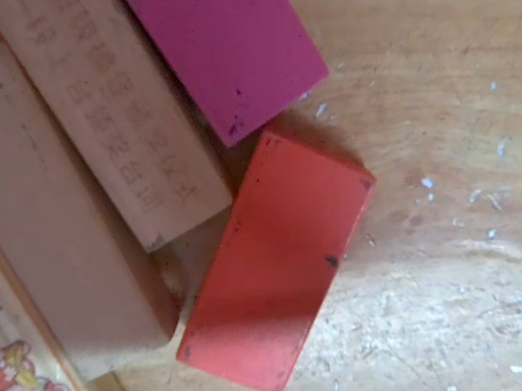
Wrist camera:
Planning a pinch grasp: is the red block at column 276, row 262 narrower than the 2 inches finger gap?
Yes.
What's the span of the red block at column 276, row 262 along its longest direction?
Looks like 2.4 inches.
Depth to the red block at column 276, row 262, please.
I'd say 4.5 inches.
